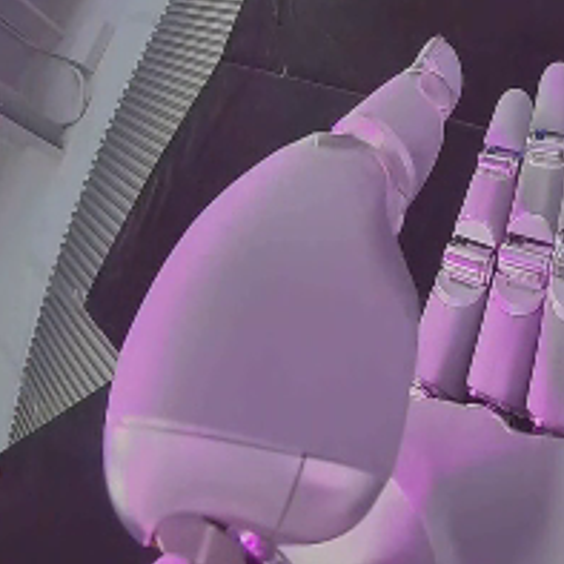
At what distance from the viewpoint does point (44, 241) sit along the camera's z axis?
5.868 feet

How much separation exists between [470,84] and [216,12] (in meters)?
1.016

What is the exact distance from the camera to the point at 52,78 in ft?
6.137

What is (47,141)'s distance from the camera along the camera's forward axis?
1.846 metres

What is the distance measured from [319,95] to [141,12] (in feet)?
4.180

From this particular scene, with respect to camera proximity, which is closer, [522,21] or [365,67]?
[522,21]

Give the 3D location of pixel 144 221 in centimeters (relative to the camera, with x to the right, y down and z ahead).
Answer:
(-42.5, -13.3, 118.4)

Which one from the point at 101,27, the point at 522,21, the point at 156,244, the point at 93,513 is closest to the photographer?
the point at 522,21

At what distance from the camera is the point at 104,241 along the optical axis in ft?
4.857

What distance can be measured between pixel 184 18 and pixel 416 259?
1.265 m

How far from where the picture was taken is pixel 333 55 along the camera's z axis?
88.3 centimetres

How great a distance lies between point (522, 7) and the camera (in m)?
0.619

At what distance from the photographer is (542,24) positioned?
0.593 meters

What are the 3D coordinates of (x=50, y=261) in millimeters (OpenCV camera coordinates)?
(-1097, -27, 1735)

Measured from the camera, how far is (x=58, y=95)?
1.856 meters

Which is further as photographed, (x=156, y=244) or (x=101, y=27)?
(x=101, y=27)

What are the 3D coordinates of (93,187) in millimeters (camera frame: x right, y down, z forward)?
(-825, -285, 1604)

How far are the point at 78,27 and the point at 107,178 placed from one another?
87.5 cm

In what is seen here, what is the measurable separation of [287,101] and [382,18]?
293mm

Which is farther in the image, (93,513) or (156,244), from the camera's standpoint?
(156,244)

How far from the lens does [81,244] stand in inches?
62.19

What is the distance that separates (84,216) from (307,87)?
1.159m

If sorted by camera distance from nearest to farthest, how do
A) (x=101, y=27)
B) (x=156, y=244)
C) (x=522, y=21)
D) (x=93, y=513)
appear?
(x=522, y=21), (x=93, y=513), (x=156, y=244), (x=101, y=27)
